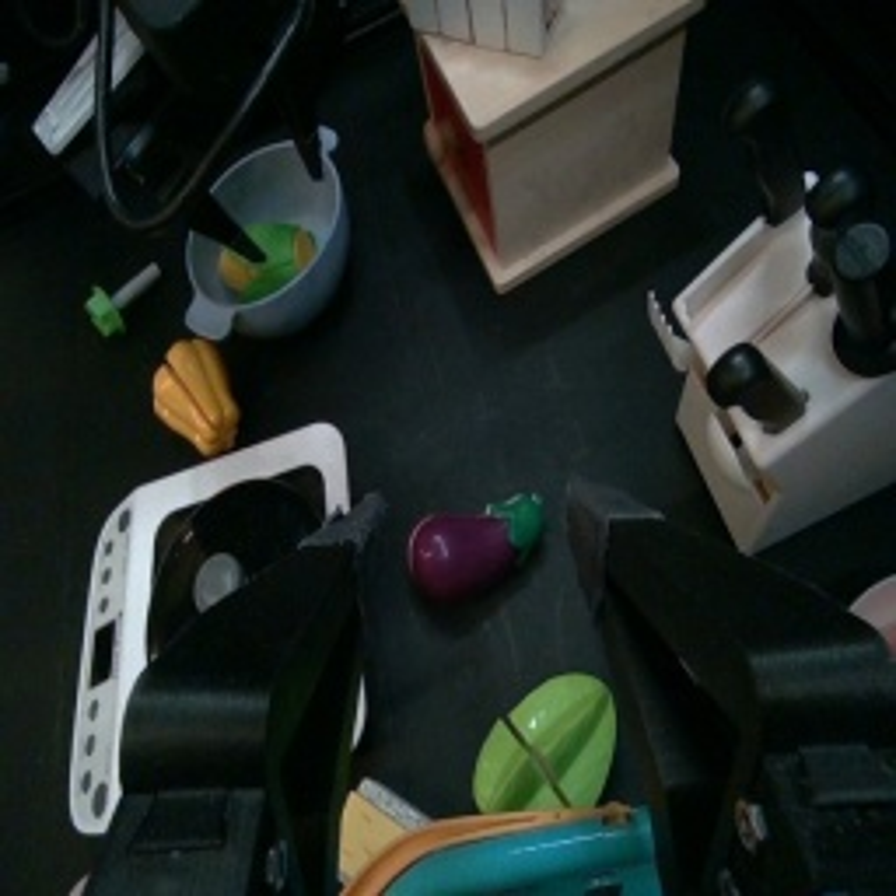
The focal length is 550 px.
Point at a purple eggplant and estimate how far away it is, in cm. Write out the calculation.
Position in the image: (453, 558)
Edges: (412, 566), (538, 536)
Apparent size = √((538 − 412)² + (566 − 536)²) = 130 px
Actual size ≈ 7.6 cm
Depth = focal length × actual size ÷ apparent size = 550 × 7.6 ÷ 130 = 32.2 cm
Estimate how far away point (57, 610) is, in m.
0.39
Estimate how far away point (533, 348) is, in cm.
40.0
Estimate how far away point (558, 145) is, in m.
0.37
